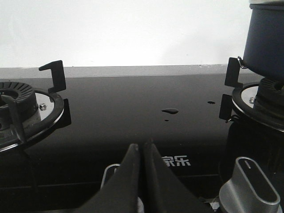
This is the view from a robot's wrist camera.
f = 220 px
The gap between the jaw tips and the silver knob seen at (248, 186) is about 9 centimetres.
